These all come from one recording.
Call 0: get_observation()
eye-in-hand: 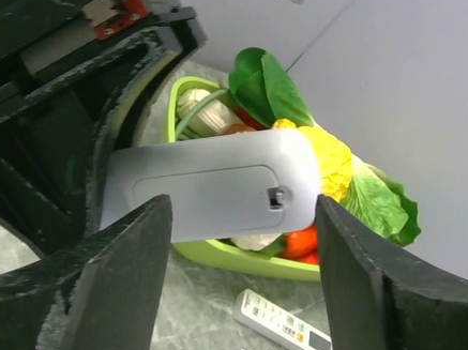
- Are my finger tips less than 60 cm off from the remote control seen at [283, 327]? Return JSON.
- {"answer": true}
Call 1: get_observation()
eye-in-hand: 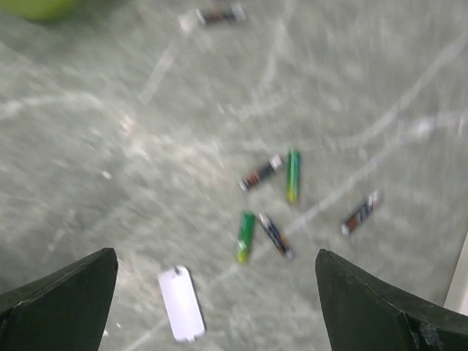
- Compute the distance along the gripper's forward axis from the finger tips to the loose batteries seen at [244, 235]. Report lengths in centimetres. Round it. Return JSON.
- {"answer_cm": 10}
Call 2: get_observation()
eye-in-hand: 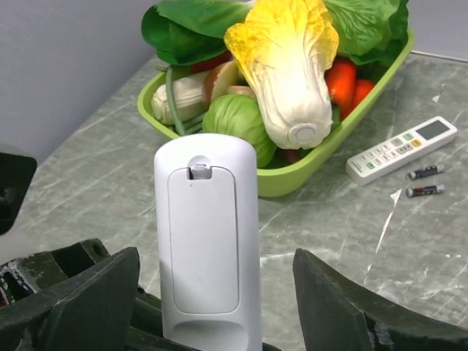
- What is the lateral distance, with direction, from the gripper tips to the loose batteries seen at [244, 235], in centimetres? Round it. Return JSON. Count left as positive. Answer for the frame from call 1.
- {"left_cm": -2}
